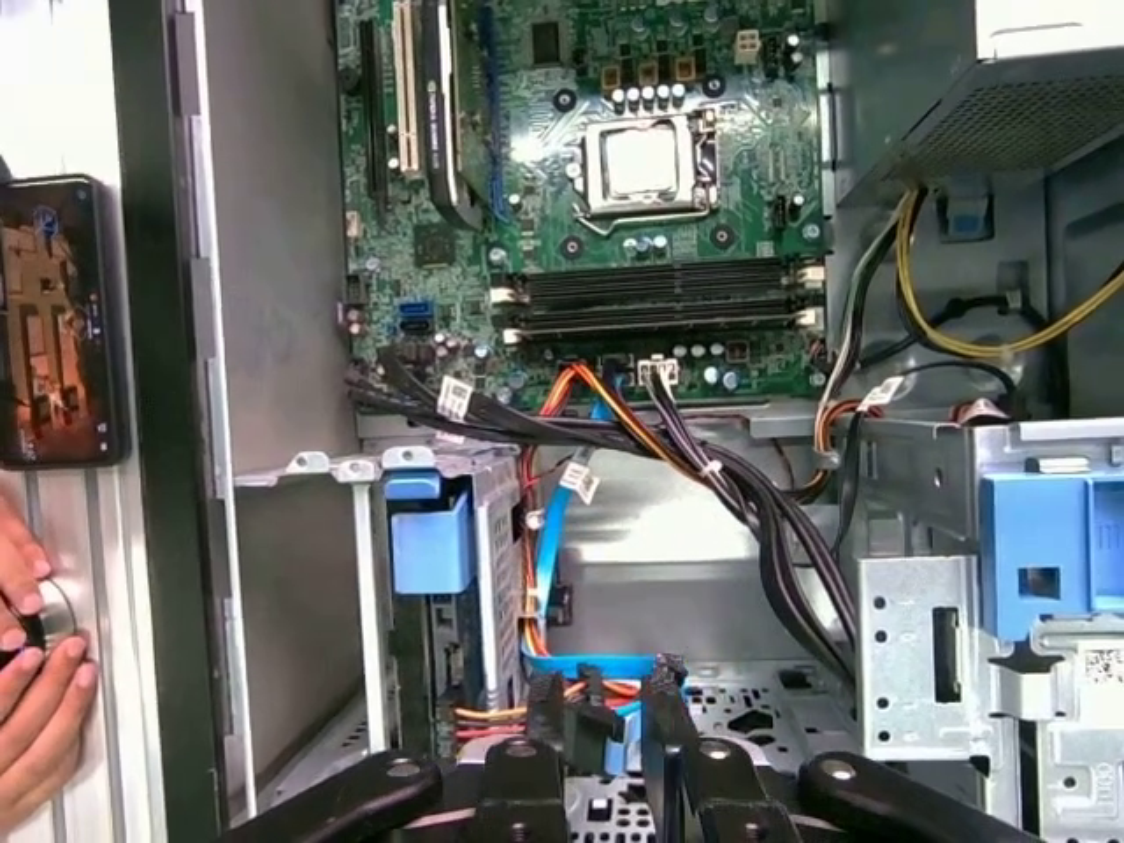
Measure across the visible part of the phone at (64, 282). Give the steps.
Actual span: about 16.5 cm
Edges: (64, 176), (64, 466)
Apparent span = 466 - 176 = 290 px
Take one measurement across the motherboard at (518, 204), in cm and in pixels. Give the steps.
Actual span: about 24.2 cm
Edges: (346, 204), (821, 204)
Apparent span = 821 - 346 = 475 px
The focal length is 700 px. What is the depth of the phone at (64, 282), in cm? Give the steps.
Distance = focal length * actual span / apparent span = 700 * 16.5 / 290 = 39.8 cm
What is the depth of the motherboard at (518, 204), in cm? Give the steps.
Distance = focal length * actual span / apparent span = 700 * 24.2 / 475 = 35.7 cm
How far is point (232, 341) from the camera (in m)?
0.263
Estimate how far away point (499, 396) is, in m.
0.358
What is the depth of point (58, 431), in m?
0.397
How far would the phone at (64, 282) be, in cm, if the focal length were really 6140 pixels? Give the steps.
Distance = focal length * actual span / apparent span = 6140 * 16.5 / 290 = 349.3 cm
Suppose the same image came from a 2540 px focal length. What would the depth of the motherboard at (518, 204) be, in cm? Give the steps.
Distance = focal length * actual span / apparent span = 2540 * 24.2 / 475 = 129.4 cm
